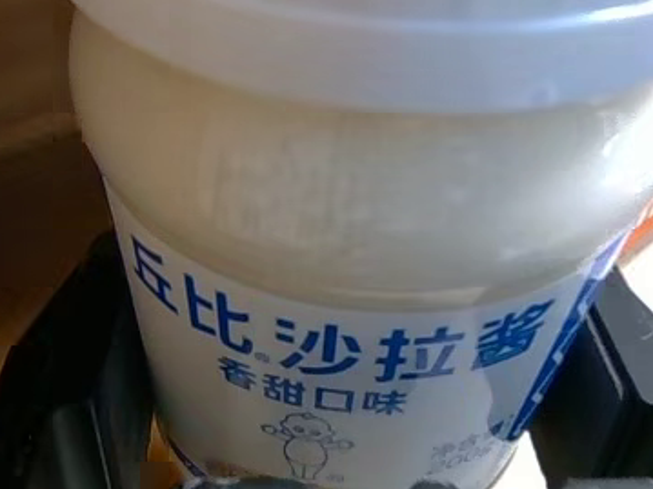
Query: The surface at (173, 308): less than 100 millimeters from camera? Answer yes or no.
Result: yes
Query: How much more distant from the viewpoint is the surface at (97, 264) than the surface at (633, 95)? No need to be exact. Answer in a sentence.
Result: The difference in camera distance, the surface at (97, 264) minus the surface at (633, 95), is 29 millimeters.
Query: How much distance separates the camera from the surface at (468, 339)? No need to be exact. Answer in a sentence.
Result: The z-distance from the camera to the surface at (468, 339) is 62 millimeters.
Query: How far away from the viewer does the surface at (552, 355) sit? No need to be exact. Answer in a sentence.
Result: The distance between the camera and the surface at (552, 355) comes out to 71 millimeters.
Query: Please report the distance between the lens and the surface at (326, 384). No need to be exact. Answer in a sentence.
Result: As far as I can tell, the surface at (326, 384) is 65 millimeters from the camera.
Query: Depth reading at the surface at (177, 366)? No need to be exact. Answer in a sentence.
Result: Seen from the camera, the surface at (177, 366) lies at a depth of 72 millimeters.
